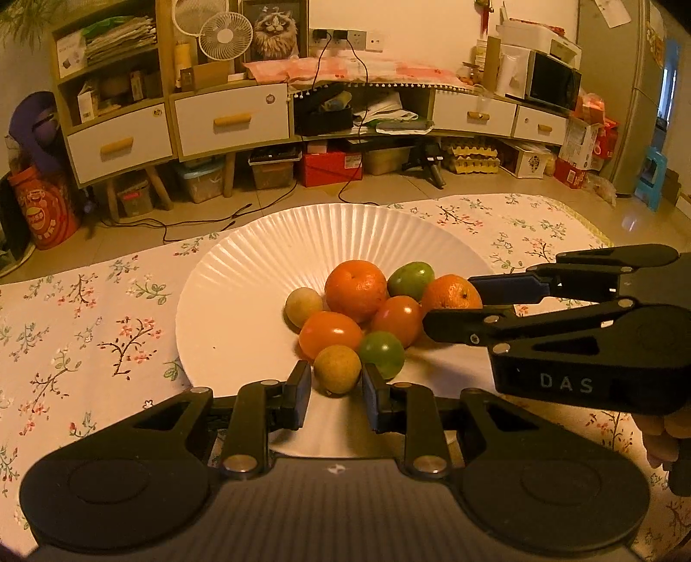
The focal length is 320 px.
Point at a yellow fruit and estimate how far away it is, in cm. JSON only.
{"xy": [337, 368], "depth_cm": 15.9}
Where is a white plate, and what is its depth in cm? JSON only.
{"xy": [242, 277], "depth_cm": 21.6}
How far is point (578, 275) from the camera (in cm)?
13.6
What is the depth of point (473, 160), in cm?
123.1
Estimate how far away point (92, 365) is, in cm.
18.4
